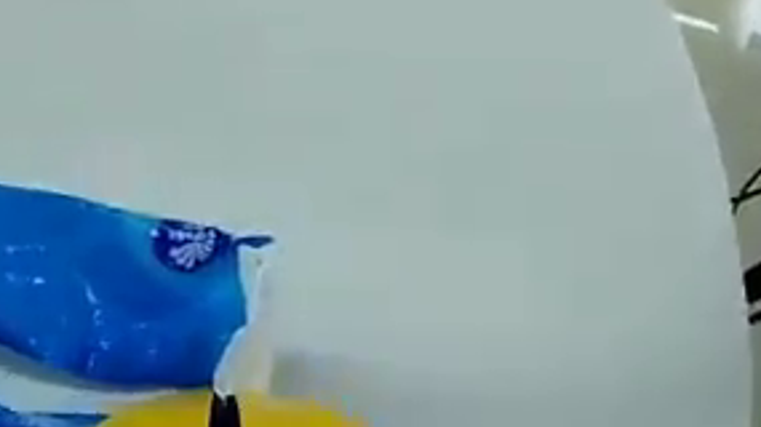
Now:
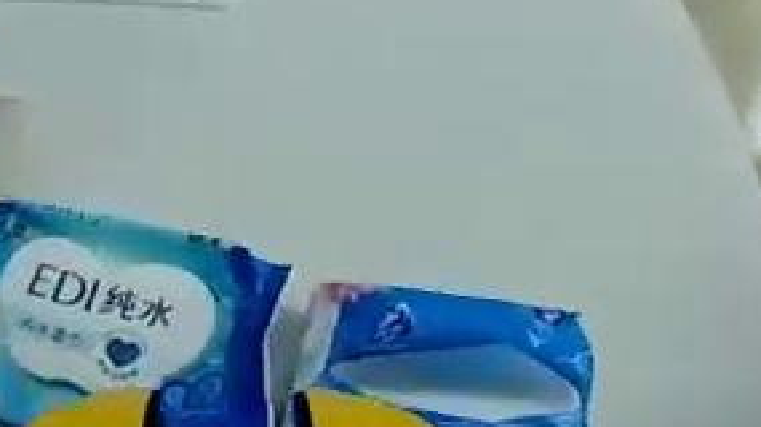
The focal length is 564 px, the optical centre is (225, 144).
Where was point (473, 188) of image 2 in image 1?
[241, 80]
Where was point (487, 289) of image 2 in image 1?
[236, 209]
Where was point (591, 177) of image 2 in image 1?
[417, 56]
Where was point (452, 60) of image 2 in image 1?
out of view
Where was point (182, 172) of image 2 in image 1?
out of view
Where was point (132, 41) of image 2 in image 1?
out of view
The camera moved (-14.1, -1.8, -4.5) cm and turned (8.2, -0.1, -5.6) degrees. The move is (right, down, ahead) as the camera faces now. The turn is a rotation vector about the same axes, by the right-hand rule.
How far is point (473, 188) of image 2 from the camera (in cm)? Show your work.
In image 1: (241, 80)
Lens distortion: too large to triangulate
Depth ≈ 31.6 cm
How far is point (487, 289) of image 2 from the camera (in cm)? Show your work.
In image 1: (236, 209)
Lens distortion: too large to triangulate
Depth ≈ 27.4 cm
